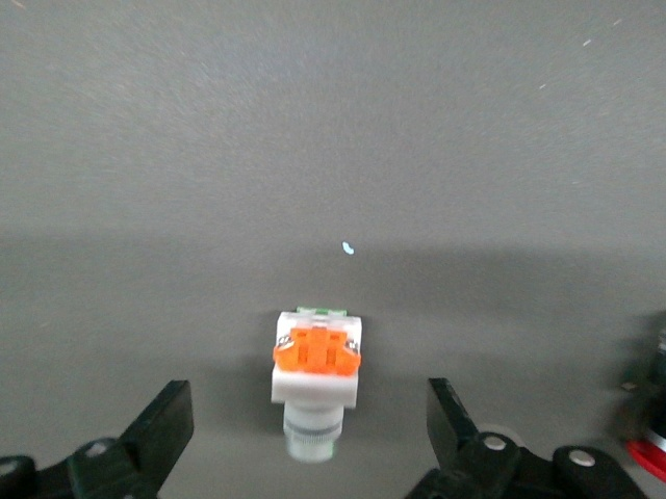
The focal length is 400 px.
[INFO] remaining stroke from the gripper tips to the white boxy button (cm): 0.9
